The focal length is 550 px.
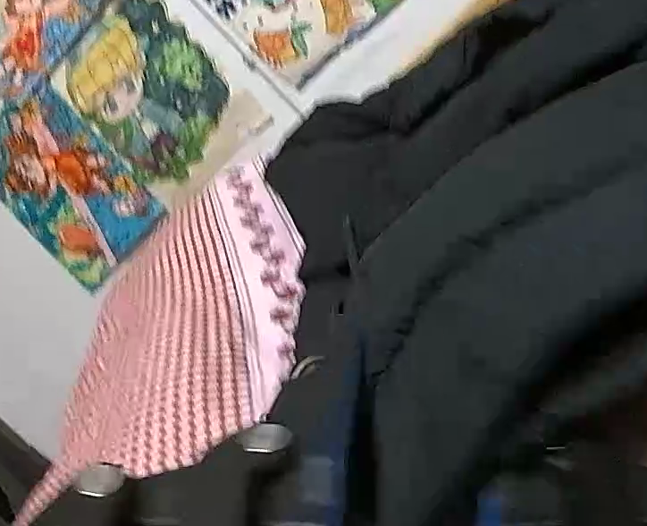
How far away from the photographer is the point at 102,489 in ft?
0.24

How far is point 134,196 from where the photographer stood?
95.6 cm

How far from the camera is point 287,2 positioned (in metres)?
0.86

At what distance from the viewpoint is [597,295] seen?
0.261ft

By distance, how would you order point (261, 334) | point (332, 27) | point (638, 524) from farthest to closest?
point (332, 27) > point (261, 334) > point (638, 524)

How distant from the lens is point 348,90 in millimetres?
911

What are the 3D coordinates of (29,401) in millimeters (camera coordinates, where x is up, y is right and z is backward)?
(-324, -665, -1099)

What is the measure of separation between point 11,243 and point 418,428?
1.10 m

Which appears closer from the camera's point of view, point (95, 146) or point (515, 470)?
point (515, 470)

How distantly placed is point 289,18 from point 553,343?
899mm

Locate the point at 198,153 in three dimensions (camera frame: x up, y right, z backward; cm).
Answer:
(18.4, -22.0, -93.6)

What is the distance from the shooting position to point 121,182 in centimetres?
94.7

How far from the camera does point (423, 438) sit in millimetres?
84

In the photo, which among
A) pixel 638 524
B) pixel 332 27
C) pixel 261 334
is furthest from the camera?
pixel 332 27

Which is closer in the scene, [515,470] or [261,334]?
[515,470]

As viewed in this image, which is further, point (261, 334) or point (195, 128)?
point (195, 128)

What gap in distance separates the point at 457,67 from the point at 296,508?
434 mm

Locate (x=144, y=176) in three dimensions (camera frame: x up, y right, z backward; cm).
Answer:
(14.5, -32.2, -94.5)

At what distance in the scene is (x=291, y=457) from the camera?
0.08m

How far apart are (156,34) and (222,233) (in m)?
0.54

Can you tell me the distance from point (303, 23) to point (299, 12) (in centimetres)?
2.1

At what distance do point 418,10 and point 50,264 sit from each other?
835 mm

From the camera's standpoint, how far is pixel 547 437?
0.08 meters
